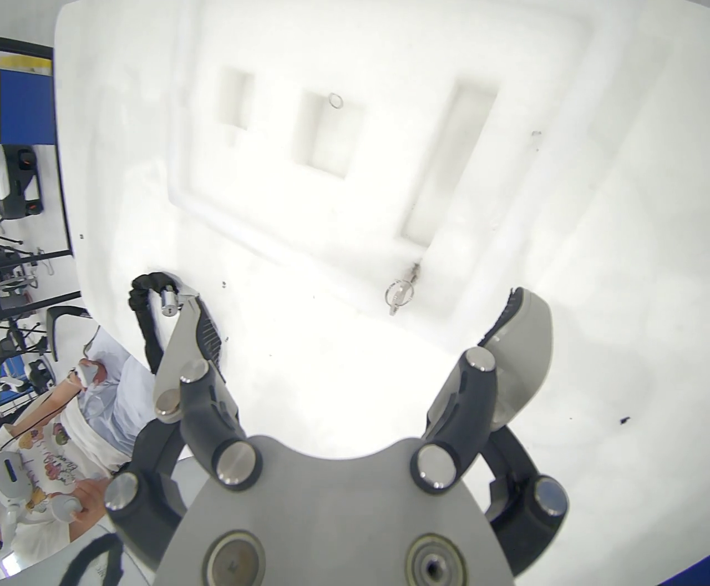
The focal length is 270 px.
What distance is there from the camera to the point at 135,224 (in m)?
0.390

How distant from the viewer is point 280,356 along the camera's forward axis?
1.057 feet

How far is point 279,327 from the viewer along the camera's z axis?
0.309 m

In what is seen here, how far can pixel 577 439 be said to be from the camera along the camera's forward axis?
188mm

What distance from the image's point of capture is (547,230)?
0.163 m

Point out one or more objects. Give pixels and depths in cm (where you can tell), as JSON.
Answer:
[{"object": "small loose ring", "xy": [335, 100]}, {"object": "white foam tray", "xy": [388, 67], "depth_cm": 15.5}]

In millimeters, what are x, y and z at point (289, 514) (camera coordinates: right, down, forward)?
(-12, 48, 52)

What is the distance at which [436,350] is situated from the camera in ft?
0.736

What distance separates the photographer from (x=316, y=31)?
16.6cm

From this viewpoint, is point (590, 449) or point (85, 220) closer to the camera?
point (590, 449)

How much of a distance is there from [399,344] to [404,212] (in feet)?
0.398

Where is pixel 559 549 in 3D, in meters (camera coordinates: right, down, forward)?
(0.203, 0.253, 0.217)

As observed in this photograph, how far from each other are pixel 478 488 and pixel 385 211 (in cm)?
26.9

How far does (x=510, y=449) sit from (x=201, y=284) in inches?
14.73

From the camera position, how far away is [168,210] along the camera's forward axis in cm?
34.3

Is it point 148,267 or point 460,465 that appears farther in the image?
point 148,267

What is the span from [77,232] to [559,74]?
747 millimetres

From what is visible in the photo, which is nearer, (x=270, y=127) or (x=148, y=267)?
(x=270, y=127)
